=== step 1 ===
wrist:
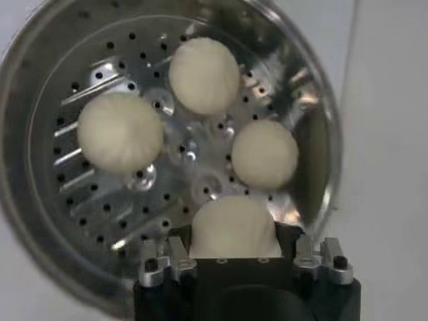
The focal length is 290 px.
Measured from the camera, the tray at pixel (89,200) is 27 cm away.
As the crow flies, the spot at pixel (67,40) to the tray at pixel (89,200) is 15 cm.
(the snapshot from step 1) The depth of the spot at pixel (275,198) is 33 cm.
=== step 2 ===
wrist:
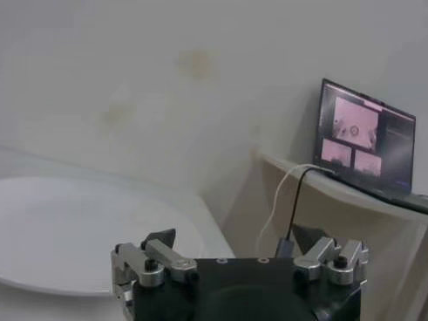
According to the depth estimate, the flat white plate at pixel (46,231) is 37 cm from the camera.
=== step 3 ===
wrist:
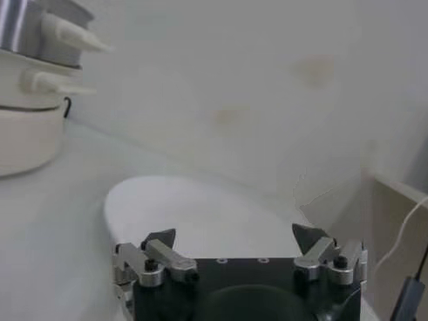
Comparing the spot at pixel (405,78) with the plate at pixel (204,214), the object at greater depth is the spot at pixel (405,78).
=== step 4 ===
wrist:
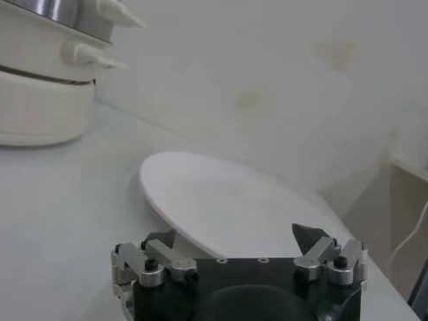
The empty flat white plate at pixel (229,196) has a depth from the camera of 45 cm.
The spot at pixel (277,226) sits 41 cm from the camera.
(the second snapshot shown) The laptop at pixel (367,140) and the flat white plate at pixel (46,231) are 78 cm apart.
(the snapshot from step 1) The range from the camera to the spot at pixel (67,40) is 27 cm.
